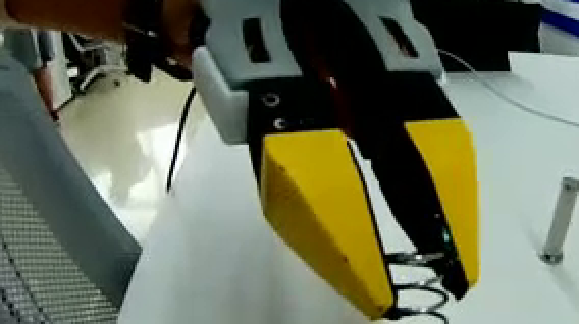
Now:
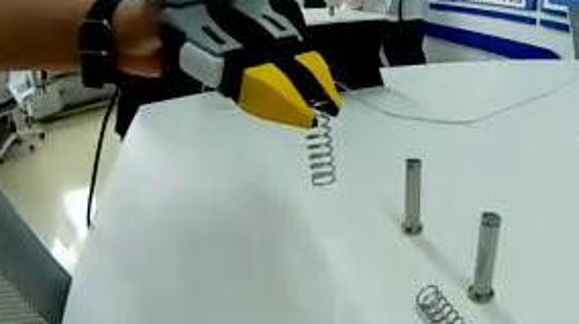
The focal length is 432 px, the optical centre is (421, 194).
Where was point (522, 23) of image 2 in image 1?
out of view
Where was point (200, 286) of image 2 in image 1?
[296, 293]
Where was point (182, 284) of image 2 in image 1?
[273, 286]
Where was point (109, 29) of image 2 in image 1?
moved
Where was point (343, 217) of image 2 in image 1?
hidden
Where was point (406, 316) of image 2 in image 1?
out of view
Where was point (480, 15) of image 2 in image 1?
out of view
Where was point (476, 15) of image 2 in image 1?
out of view
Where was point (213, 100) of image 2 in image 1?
hidden
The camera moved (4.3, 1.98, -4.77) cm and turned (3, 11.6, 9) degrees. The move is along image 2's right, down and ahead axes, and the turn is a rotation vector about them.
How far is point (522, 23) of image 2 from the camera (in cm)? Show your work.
In image 1: out of view, so can't triangulate
Depth: about 298.7 cm
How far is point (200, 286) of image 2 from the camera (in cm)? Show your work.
In image 1: (296, 293)
Lens distortion: too large to triangulate
Depth: about 25.7 cm
